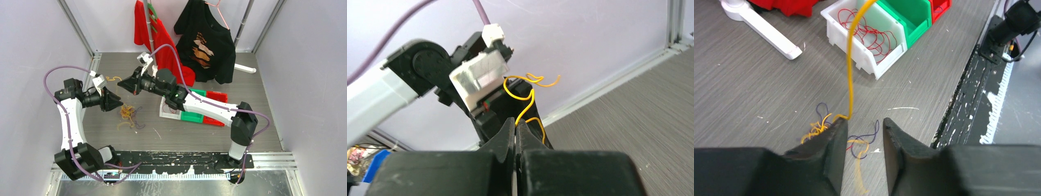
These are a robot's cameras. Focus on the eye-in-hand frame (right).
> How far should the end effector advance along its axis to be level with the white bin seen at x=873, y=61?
0.22 meters
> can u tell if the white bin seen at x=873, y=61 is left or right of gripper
right
